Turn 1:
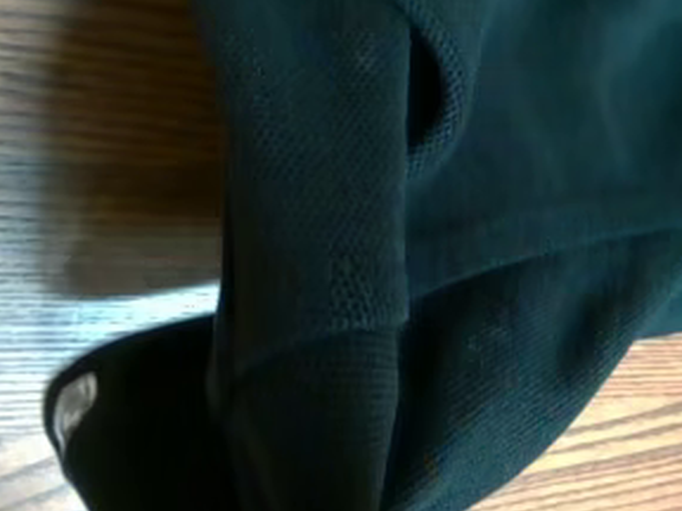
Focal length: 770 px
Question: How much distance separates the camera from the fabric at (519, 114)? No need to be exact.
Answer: 0.20m

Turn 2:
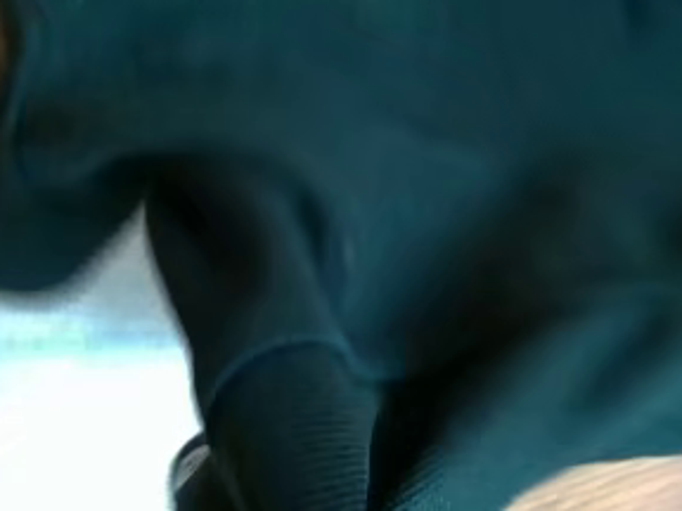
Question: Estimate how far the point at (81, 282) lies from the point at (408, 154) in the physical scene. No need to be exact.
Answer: 0.15m

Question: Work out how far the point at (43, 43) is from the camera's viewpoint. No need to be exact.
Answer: 0.28m

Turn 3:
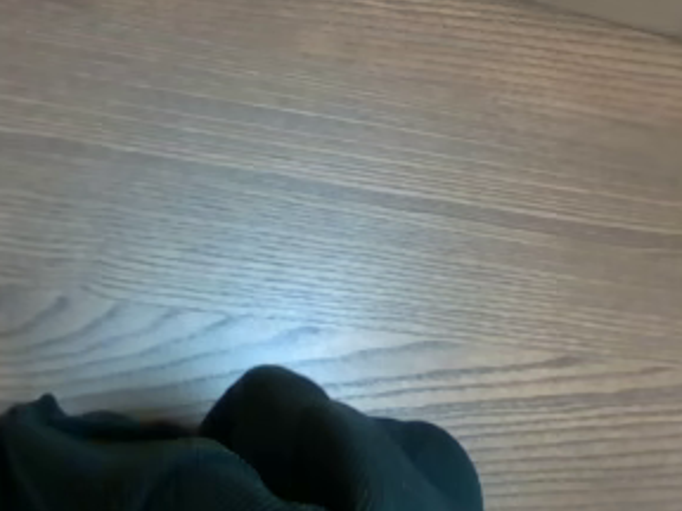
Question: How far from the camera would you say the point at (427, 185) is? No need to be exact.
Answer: 0.51m

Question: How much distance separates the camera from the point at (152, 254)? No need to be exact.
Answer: 0.44m

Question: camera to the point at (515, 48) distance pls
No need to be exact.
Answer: 0.56m

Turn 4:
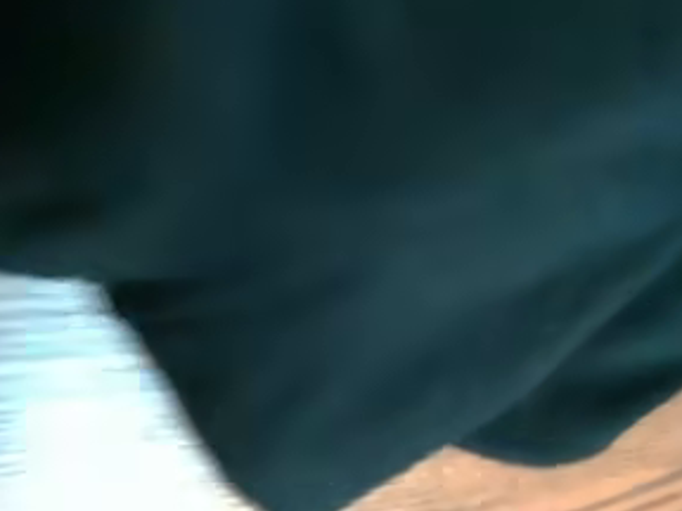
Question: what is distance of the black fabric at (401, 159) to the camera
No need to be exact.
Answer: 0.17m

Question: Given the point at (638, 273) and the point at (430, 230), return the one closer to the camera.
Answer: The point at (430, 230)

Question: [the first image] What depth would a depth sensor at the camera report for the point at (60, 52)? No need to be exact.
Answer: 0.18m

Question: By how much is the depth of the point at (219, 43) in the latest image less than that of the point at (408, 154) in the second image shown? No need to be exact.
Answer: 0.21m

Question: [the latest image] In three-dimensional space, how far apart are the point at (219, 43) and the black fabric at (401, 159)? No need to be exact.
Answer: 0.05m

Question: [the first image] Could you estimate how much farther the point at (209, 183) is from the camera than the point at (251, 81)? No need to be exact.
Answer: 0.06m

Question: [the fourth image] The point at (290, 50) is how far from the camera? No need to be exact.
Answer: 0.15m

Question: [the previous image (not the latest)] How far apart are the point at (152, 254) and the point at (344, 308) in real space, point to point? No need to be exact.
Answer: 0.12m

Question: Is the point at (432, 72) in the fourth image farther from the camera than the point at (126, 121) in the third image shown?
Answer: Nope

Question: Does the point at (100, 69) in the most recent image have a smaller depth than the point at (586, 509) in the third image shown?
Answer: Yep

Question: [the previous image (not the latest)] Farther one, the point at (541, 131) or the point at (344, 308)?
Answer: The point at (541, 131)

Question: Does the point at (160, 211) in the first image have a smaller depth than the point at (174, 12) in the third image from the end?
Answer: Yep

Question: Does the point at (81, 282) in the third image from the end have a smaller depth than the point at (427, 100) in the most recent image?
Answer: Nope

